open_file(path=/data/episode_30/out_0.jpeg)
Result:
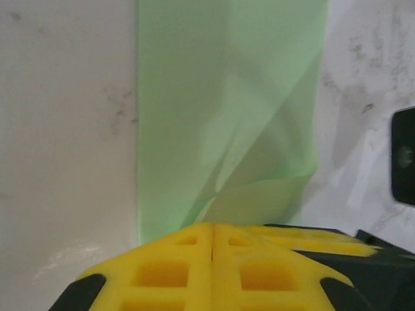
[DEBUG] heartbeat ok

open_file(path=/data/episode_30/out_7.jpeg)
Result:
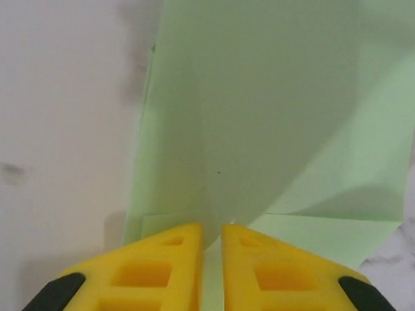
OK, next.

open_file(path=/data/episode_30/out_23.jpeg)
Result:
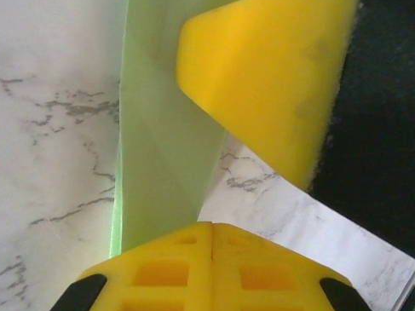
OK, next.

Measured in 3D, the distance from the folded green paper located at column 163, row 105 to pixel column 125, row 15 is 2.2cm.
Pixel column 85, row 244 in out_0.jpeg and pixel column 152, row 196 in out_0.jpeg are 2.4cm apart.
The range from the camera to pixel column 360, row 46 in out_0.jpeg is 17.9cm.
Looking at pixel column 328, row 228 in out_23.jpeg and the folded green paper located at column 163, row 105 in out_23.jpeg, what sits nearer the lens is the folded green paper located at column 163, row 105 in out_23.jpeg.
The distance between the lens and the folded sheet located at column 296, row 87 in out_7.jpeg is 9.8cm.
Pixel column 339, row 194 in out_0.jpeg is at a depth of 20.9cm.
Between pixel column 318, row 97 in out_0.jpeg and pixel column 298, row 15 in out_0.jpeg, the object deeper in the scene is pixel column 318, row 97 in out_0.jpeg.
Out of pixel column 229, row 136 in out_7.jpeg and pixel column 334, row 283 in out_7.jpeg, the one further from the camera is pixel column 229, row 136 in out_7.jpeg.
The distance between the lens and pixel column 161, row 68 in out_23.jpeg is 7.8cm.
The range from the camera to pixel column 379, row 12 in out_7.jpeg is 10.4cm.
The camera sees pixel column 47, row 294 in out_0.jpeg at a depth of 9.3cm.
